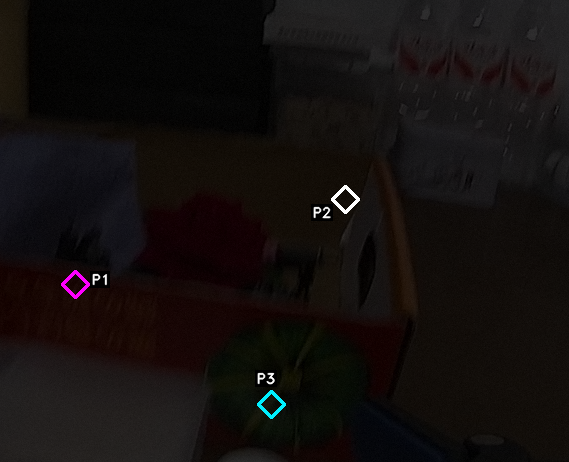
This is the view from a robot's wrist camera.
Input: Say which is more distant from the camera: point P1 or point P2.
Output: Point P2
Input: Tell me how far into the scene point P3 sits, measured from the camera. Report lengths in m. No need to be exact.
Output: 0.22 m
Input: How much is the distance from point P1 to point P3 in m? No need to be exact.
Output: 0.08 m
